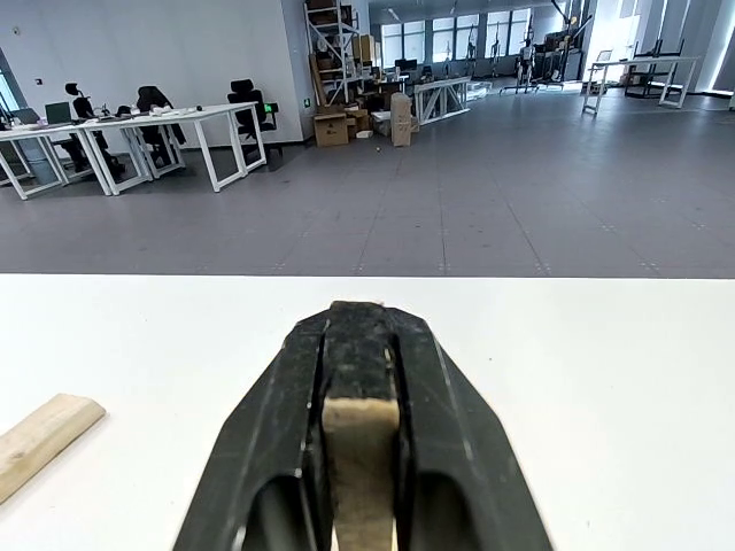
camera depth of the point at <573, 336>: 318 mm
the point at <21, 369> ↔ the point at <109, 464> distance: 186 mm
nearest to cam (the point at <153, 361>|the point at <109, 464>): the point at <109, 464>
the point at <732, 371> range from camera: 272 mm
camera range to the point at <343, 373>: 65 mm
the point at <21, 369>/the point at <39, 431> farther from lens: the point at <21, 369>
